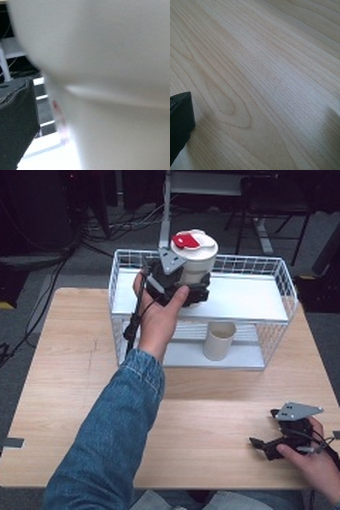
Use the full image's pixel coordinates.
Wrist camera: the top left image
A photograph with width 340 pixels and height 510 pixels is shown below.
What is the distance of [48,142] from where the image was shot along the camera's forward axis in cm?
20.0

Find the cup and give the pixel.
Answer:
[163, 97]

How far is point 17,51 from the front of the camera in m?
1.884

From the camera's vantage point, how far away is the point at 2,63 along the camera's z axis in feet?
5.946

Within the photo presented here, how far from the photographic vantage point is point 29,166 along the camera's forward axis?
0.181 m

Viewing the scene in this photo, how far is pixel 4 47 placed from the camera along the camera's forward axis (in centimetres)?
182.4
